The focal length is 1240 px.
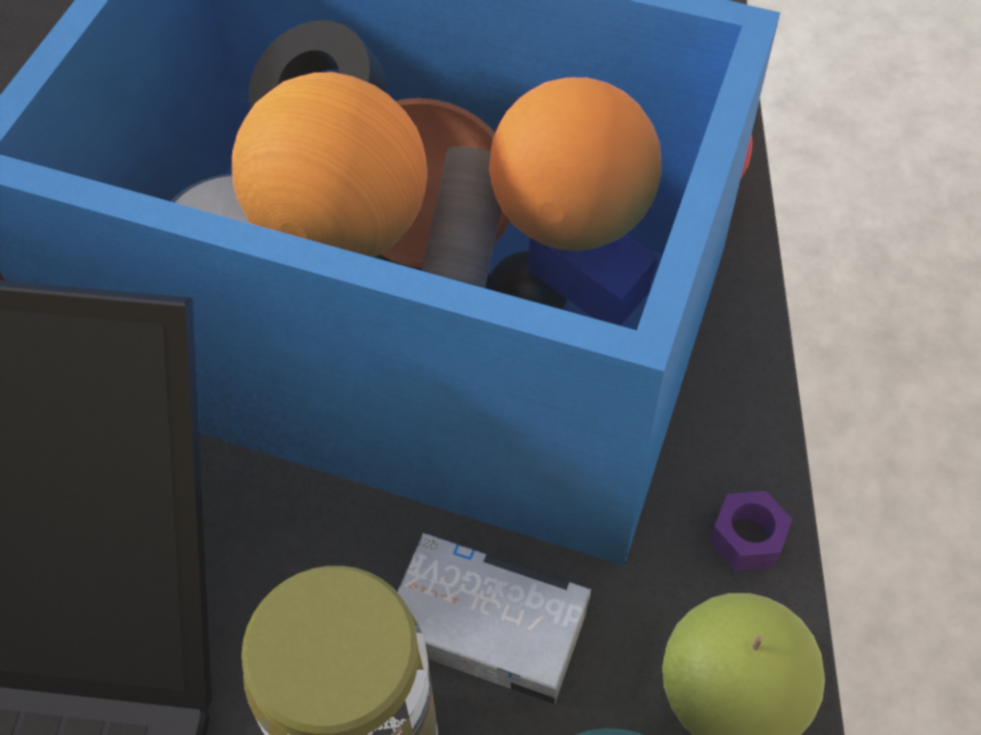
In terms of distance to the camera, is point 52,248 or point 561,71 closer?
point 52,248

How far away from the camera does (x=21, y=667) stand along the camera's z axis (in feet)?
1.761

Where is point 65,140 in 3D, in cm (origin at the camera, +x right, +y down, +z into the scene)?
(-19.0, -10.2, 55.2)

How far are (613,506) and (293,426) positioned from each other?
157mm

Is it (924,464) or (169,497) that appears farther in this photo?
(924,464)

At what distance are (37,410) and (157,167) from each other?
0.197 meters

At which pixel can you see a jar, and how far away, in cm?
(337,658), 41.9 cm

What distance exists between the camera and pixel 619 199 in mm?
516

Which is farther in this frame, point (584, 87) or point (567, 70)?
point (567, 70)

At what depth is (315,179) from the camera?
49.3 centimetres

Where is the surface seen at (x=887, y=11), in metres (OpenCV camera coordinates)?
(0.690, -0.619, 2.149)

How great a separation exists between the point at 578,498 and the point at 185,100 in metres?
0.298

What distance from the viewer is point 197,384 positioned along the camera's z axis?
0.582 m

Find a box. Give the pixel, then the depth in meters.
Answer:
(493,616), 0.550 meters

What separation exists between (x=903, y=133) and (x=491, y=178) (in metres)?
1.626

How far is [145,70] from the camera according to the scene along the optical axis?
600 mm

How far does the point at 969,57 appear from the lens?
2.085m

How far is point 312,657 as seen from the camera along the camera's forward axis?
0.419 meters

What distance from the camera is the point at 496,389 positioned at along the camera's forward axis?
0.493 metres
